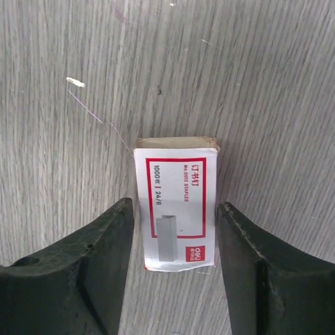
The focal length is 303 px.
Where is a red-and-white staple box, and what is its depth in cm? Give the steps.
Position in the image: (177, 181)
Edge pixels: (139, 204), (215, 204)
Apparent span = 215 - 139 = 76 px
True span ≈ 3.4 cm
Depth = focal length * true span / apparent span = 303 * 3.4 / 76 = 13.6 cm
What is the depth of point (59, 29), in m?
0.128
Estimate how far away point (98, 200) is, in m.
0.162
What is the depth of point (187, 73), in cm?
13.4
